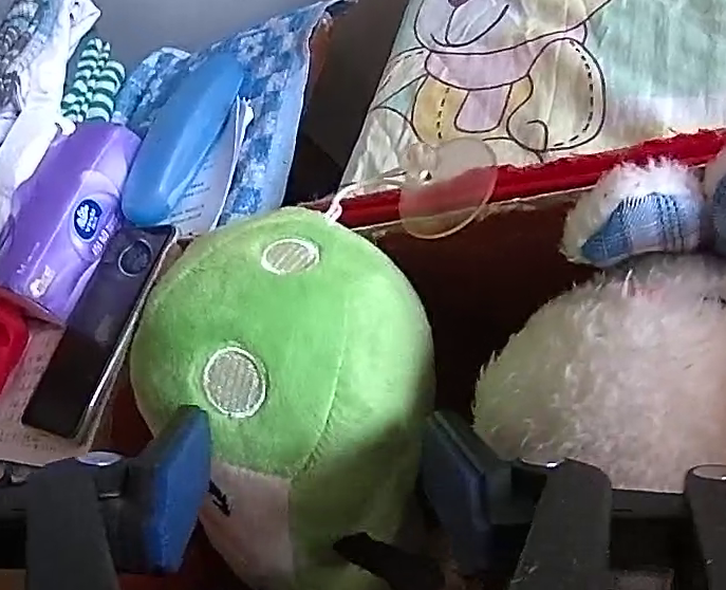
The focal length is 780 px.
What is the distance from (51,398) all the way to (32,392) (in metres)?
0.047

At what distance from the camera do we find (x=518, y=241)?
18.1cm

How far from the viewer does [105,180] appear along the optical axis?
0.546 metres

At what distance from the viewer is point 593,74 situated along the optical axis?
36.0cm

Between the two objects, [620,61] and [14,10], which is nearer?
[620,61]

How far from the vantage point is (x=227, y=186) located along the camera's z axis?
0.524 m

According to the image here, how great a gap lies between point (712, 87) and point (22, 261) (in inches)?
17.56

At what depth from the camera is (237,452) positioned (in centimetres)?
15.2

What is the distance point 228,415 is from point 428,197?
7.7 centimetres

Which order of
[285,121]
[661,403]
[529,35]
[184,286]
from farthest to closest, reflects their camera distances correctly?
1. [285,121]
2. [529,35]
3. [184,286]
4. [661,403]

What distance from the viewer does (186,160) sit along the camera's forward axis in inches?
21.08

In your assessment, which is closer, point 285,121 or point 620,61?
point 620,61

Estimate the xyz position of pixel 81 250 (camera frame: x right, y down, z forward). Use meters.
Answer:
(-0.200, -0.030, 0.539)

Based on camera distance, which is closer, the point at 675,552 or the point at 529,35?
the point at 675,552

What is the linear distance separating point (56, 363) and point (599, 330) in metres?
0.445

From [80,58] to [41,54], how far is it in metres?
0.071

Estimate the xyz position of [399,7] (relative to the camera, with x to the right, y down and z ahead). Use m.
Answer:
(0.035, -0.254, 0.671)

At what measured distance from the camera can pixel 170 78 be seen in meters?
0.676

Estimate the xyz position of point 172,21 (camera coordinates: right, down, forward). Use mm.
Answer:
(-196, -282, 767)

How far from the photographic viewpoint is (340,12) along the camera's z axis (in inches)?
23.45

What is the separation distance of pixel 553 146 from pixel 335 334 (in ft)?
0.782

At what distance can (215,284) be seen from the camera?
0.154 m

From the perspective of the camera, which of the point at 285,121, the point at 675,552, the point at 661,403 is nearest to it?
the point at 675,552
